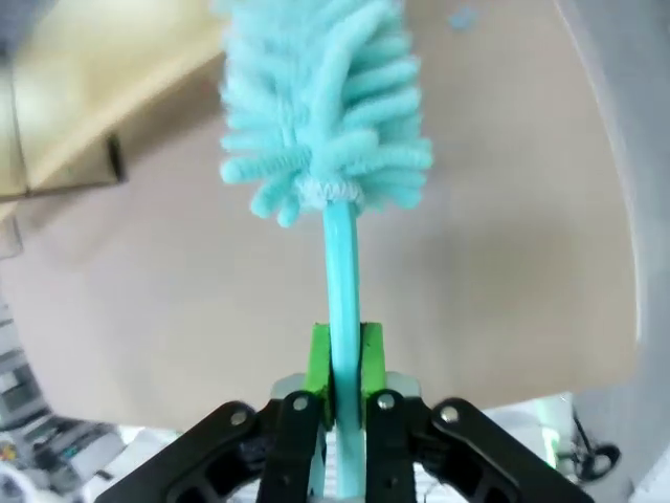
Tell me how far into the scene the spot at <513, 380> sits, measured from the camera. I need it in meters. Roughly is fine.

0.38 m.

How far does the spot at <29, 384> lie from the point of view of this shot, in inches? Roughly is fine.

72 in.

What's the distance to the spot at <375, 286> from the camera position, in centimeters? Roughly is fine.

40 cm.

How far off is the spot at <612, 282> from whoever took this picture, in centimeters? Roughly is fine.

32 cm.

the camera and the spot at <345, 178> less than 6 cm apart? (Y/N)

N.

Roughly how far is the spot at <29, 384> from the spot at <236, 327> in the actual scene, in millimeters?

2468 mm.

